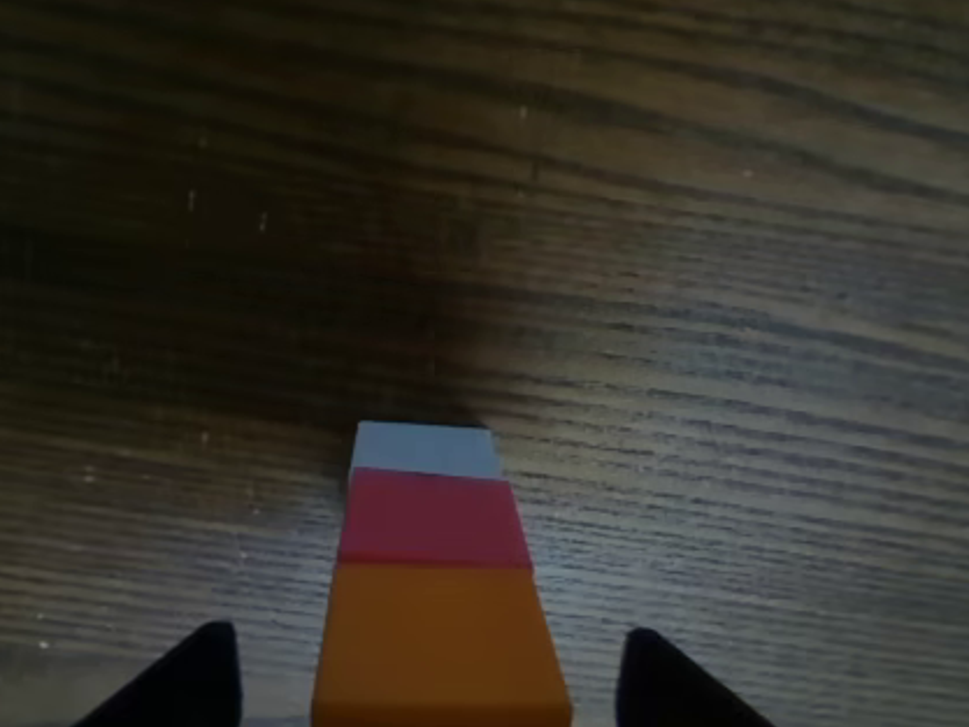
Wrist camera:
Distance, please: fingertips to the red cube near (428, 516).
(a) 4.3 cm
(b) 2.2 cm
b

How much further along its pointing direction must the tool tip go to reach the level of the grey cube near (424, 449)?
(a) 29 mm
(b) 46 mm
b

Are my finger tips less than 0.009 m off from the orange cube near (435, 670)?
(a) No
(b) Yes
a

